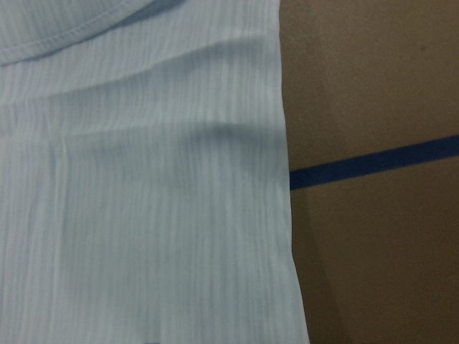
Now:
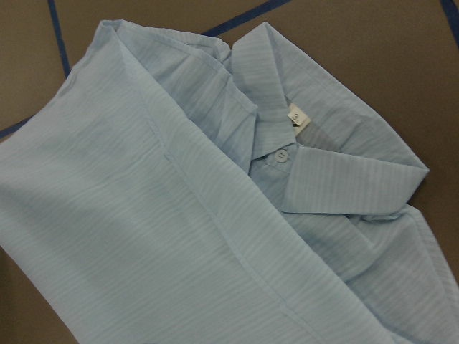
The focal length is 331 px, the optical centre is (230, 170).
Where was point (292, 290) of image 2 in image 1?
out of view
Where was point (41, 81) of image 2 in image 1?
out of view
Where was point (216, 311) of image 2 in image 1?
out of view
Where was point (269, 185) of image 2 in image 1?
out of view
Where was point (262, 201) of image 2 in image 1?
out of view
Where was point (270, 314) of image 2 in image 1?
out of view
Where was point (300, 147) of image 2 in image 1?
out of view
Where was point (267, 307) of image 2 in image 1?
out of view
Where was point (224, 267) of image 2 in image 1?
out of view
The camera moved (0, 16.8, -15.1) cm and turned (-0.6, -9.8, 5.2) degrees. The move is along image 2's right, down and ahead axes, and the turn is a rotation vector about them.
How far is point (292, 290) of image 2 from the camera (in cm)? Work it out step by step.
Same point in image 1: out of view, so can't triangulate
Estimated depth ≈ 27.3 cm
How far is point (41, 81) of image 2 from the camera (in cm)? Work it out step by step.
Same point in image 1: out of view, so can't triangulate
Estimated depth ≈ 41.5 cm
